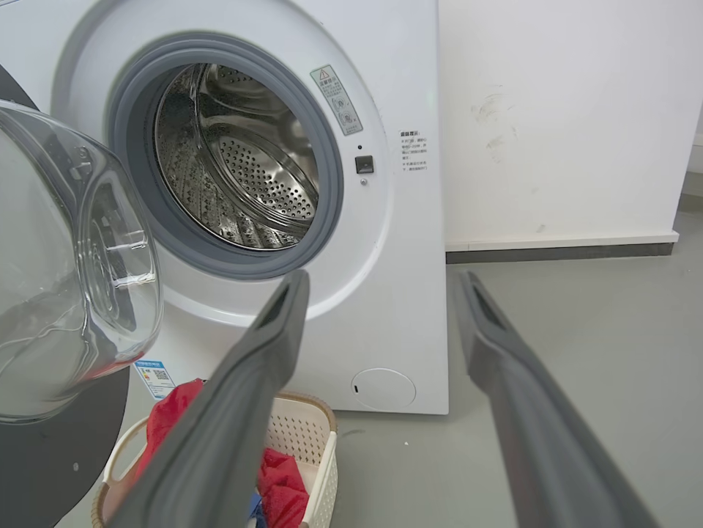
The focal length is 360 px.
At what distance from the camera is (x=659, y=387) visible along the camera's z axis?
2.099ft

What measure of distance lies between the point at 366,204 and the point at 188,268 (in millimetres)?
322

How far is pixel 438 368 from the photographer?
1.933 feet

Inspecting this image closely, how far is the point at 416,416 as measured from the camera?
689 millimetres

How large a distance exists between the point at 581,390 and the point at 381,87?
0.66 m

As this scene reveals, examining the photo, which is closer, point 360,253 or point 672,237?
point 360,253

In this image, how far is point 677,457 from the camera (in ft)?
1.74

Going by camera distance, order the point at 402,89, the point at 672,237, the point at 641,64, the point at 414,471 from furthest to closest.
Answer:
the point at 672,237 > the point at 641,64 > the point at 414,471 > the point at 402,89

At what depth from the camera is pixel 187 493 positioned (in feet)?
0.19

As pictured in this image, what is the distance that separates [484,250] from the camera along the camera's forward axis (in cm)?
109.7

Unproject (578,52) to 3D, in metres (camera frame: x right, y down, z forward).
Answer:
(0.537, -0.503, 0.808)

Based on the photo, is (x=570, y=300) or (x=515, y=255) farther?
(x=515, y=255)

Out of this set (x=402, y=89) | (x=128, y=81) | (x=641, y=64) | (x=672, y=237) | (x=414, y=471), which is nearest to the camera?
(x=402, y=89)

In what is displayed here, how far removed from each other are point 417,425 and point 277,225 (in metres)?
0.57

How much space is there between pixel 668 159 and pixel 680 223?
0.42 meters

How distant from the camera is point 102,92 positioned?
487 mm

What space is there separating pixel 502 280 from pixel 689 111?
2.024ft

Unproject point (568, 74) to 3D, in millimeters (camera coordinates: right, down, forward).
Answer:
(527, -462, 834)

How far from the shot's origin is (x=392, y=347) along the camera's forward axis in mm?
582

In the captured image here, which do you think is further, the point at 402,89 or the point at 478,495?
the point at 478,495

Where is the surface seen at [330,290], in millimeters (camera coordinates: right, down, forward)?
(-33, 41, 568)

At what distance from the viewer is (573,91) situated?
848 mm

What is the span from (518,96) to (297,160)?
57.8 centimetres
